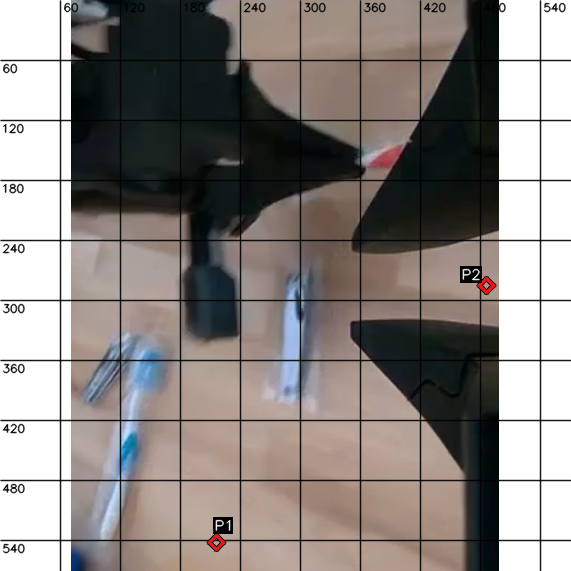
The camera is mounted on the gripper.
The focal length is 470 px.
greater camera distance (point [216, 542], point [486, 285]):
point [216, 542]
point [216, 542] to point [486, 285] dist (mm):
238
